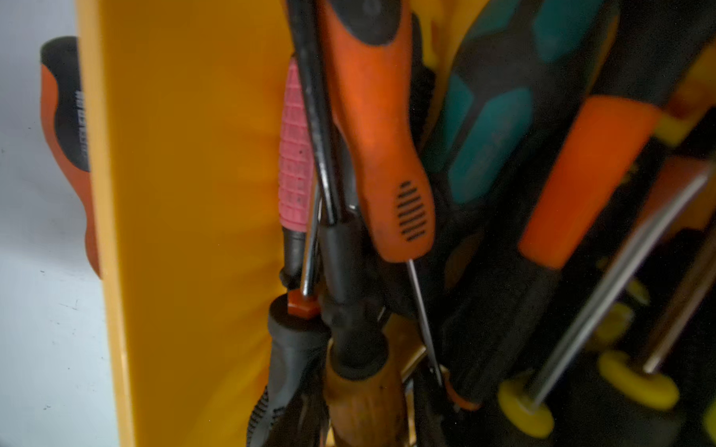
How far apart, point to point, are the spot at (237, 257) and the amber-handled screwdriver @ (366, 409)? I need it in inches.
Approximately 2.2 inches.

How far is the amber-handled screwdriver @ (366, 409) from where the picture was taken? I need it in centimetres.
Approximately 7.3 centimetres.

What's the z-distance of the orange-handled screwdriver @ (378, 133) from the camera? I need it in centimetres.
Approximately 6.0 centimetres.

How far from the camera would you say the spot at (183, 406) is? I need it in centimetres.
Approximately 7.7 centimetres.

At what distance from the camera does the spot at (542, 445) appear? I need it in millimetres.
Approximately 69 millimetres.

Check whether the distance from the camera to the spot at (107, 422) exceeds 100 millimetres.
Yes.

